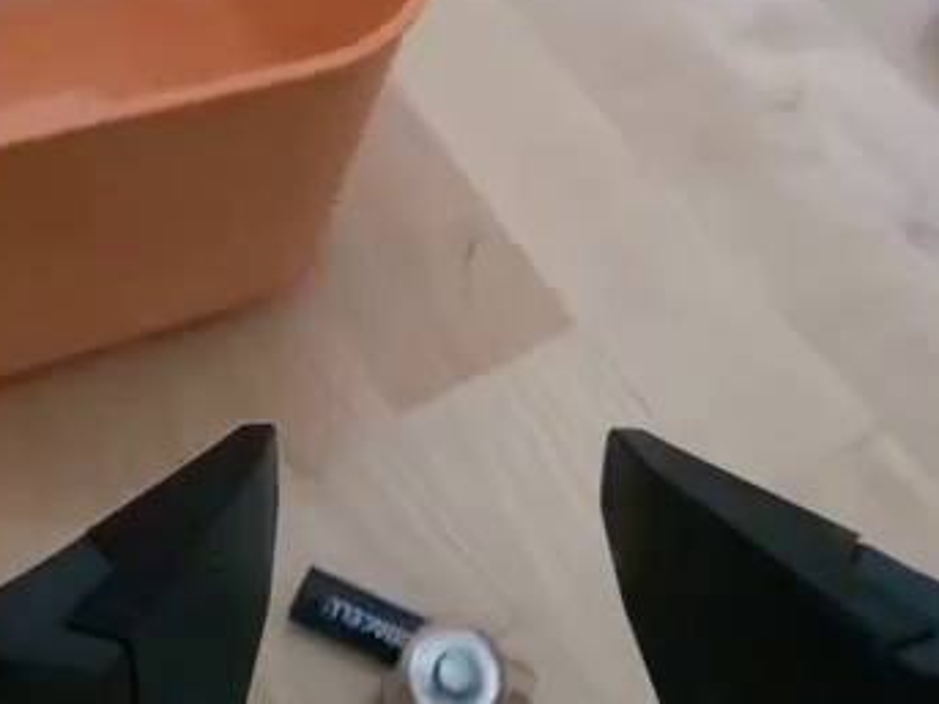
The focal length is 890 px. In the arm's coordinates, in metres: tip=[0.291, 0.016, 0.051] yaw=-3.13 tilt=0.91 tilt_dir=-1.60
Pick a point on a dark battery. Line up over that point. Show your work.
Dark battery: at (365, 617)
Spot straight below the gripper: (403, 582)
Offset right in the image ~ -0.008 m
Offset up in the image ~ -0.007 m
Image right, in the arm's axes = (cos(yaw), sin(yaw)) = (cos(-3.13), sin(-3.13)) = (-1.000, -0.012)
Image up, in the arm's axes = (-sin(yaw), cos(yaw)) = (0.012, -1.000)
Move = offset right * image right + offset up * image up = -0.008 * (-1.000, -0.012) + (-0.007) * (0.012, -1.000) = (0.008, 0.007) m
New position = tip + move = (0.291, 0.016) + (0.008, 0.007) = (0.299, 0.023) m
Distance to move = sqrt(0.008**2 + 0.007**2) = 0.011 m
Lined up before moving (within 0.02 m)? 0.011 < 0.02, so yes
